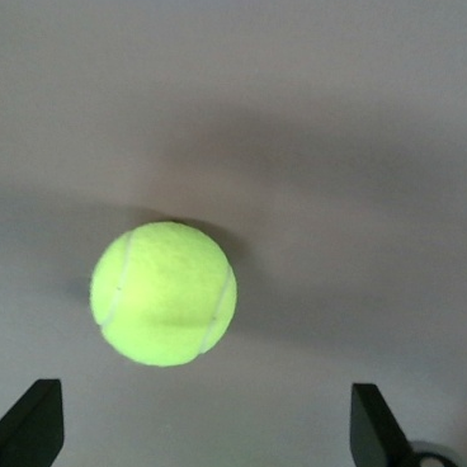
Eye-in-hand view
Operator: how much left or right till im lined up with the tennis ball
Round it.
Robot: left 2 cm
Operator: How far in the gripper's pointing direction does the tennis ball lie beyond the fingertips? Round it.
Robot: 2 cm
